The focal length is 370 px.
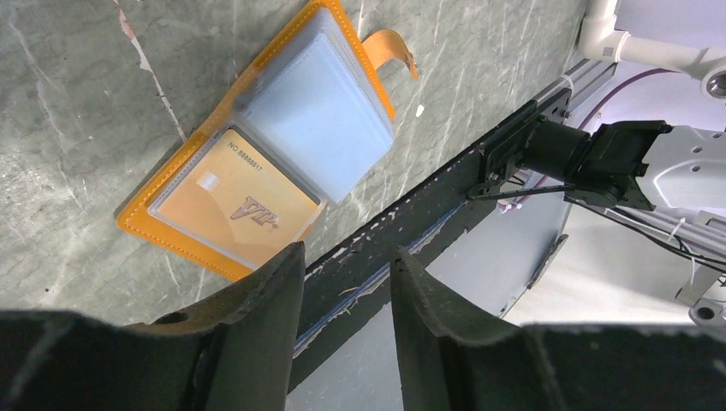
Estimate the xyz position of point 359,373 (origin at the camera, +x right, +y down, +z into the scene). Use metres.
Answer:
(-0.003, 0.192, 0.426)

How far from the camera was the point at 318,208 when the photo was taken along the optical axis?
248mm

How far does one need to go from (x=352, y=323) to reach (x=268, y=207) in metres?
0.186

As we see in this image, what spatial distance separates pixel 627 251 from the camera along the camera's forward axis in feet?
3.118

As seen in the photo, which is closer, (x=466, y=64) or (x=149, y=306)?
(x=149, y=306)

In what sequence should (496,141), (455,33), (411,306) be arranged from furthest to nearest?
(496,141)
(455,33)
(411,306)

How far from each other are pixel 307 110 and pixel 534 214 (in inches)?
22.37

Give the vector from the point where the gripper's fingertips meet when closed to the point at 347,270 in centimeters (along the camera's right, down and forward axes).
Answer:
(-0.7, 3.7, 17.3)

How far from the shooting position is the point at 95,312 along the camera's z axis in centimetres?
18.4

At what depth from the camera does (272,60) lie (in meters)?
0.185

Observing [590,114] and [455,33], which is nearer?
[455,33]

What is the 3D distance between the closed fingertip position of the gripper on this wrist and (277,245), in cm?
9.9

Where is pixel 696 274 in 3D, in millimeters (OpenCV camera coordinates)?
(642, 128, 701)

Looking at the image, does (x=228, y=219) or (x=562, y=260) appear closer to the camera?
(x=228, y=219)

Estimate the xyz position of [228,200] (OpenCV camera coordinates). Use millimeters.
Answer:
(-72, -4, 199)

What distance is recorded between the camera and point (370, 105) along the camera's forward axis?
220 mm

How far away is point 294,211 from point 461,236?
28.0 cm

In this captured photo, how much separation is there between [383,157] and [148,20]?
180 millimetres

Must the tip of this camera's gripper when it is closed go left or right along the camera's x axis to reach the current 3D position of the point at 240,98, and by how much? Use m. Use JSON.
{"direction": "left", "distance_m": 0.054}

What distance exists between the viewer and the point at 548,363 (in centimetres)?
3.2

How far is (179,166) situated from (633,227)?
0.790 meters

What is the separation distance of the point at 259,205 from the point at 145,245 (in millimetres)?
62

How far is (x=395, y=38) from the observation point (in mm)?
241

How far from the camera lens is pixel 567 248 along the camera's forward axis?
1006 millimetres

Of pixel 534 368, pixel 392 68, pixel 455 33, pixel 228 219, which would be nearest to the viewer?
pixel 534 368

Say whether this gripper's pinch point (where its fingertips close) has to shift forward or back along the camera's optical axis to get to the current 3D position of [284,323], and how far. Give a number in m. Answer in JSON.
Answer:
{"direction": "back", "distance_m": 0.044}

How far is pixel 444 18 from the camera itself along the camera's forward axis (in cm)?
26.8
